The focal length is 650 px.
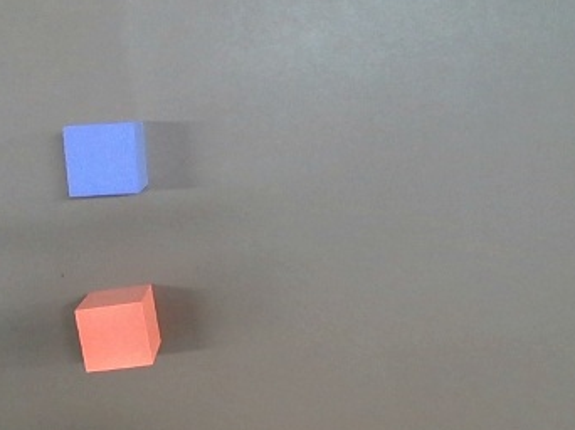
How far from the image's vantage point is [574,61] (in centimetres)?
60.8

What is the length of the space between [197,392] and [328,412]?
13.5 cm

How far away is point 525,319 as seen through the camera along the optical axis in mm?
651

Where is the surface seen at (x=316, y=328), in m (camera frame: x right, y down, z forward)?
(0.028, 0.112, 0.642)

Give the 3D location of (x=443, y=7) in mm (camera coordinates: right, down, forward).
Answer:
(135, -182, 593)

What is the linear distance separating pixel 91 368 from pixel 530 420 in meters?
0.439

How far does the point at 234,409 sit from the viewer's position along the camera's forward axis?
2.144 feet

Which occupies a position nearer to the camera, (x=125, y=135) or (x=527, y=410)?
(x=125, y=135)

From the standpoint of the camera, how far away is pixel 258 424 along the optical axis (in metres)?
0.658

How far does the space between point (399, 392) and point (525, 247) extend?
0.186 meters

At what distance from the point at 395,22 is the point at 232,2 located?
0.146 metres

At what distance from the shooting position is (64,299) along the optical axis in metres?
0.623

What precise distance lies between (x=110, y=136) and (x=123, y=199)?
87 millimetres

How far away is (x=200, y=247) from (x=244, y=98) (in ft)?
0.481

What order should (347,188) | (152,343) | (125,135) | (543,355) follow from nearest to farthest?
1. (125,135)
2. (152,343)
3. (347,188)
4. (543,355)

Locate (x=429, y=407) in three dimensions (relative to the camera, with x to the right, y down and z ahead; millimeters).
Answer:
(142, 195, 664)

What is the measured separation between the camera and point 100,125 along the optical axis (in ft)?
1.757

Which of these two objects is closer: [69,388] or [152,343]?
[152,343]

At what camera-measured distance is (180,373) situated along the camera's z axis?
0.644 metres

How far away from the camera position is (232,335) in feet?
2.096

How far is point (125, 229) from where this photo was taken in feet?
2.013

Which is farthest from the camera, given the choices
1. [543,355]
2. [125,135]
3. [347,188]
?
[543,355]

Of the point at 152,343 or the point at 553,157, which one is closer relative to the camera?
the point at 152,343
